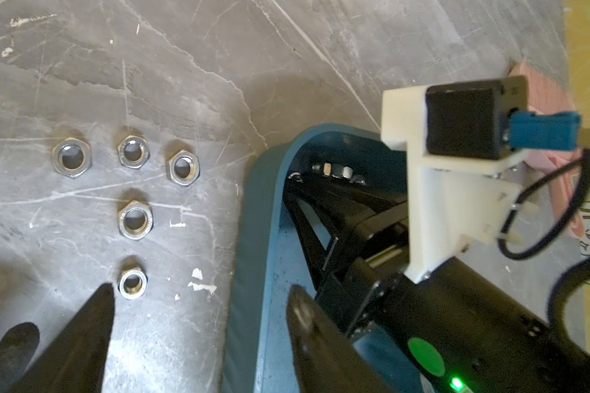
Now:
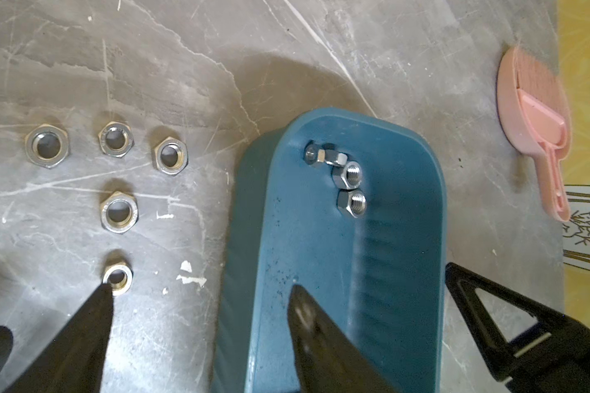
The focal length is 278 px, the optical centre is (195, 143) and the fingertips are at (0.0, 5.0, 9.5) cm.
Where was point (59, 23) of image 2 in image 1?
[84, 46]
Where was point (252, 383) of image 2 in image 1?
[260, 386]
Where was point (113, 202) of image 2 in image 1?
[130, 211]
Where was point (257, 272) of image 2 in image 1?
[265, 281]
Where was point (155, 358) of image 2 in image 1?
[167, 362]
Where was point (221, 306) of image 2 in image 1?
[230, 314]
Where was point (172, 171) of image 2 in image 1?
[185, 182]
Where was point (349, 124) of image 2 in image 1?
[354, 139]
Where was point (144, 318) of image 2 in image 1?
[157, 323]
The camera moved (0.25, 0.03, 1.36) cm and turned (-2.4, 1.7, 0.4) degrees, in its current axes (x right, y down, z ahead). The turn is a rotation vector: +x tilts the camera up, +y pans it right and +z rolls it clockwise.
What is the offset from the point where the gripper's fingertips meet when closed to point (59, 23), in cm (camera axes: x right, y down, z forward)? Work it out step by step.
In image 1: (84, 46)
Lens distortion: small
With the camera's turn undone = (84, 46) rotated by (2.4, -1.7, -0.4) degrees = (72, 32)
Shift in x = 72 − 59 = 13 px
Pixels from centre = 72 − 195 = -123 px
Depth = (focal length × move right − pixels from centre × move ahead) ÷ shift = (278 × 0.25 − (-123) × 1.36) ÷ 13 = (69.5 − (-167.28)) ÷ 13 = 236.78 ÷ 13 = 18.2 cm
Right of the camera ≈ -9.0 cm
Down from the camera ≈ -7.4 cm
From the fingertips = (right, down, depth) − fingertips = (-9.0, -7.4, 18.2) − (0.0, 5.0, 9.5) = (-9.0, -12.4, 8.7) cm
Would closing now pinch that exact spot? no
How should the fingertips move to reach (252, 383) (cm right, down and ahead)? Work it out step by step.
In image 1: (260, 386)
Lens distortion: small
With the camera's turn undone = (260, 386) rotated by (2.4, -1.7, -0.4) degrees = (251, 364)
Shift in y = 364 − 383 = -19 px
Pixels from centre = 364 − 143 = 221 px
Depth = (focal length × move down − pixels from centre × move ahead) ÷ shift = (278 × 0.03 − 221 × 1.36) ÷ (-19) = (8.34 − 300.56) ÷ (-19) = -292.22 ÷ (-19) = 15.4 cm
Right of the camera ≈ 3.1 cm
Down from the camera ≈ 12.5 cm
From the fingertips = (right, down, depth) − fingertips = (3.1, 12.5, 15.4) − (0.0, 5.0, 9.5) = (3.1, 7.5, 5.9) cm
Would closing now pinch that exact spot? no
